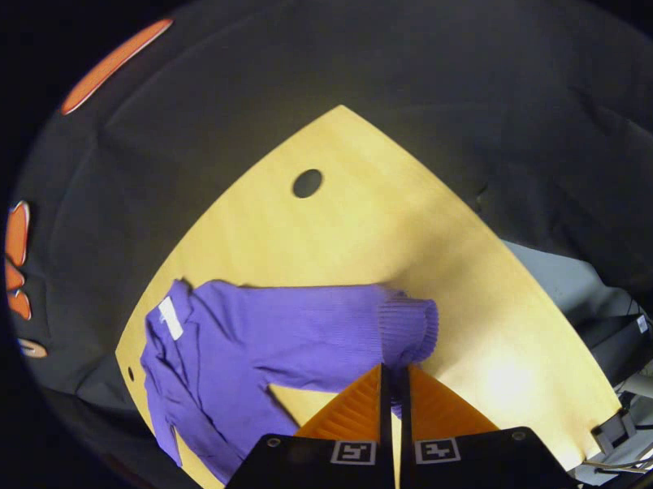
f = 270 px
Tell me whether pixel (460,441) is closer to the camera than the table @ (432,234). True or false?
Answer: True.
